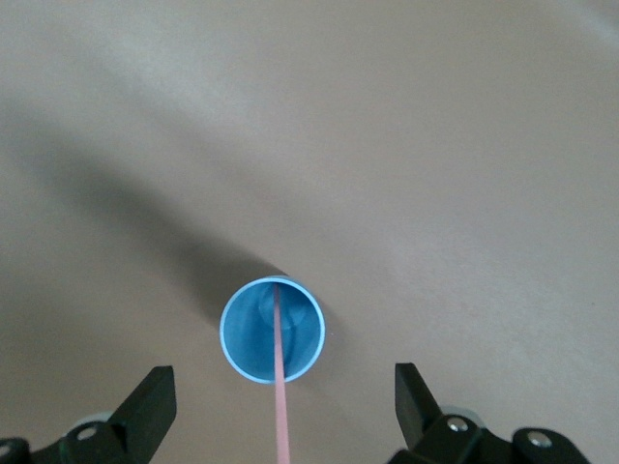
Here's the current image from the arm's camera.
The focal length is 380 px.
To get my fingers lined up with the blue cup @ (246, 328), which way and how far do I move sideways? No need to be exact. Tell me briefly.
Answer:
Roughly 46 mm to the left for the blue cup @ (246, 328).
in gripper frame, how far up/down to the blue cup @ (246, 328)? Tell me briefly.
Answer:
Move the gripper 44 mm down.
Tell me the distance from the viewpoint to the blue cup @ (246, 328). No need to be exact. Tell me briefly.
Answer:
Close to 333 mm.
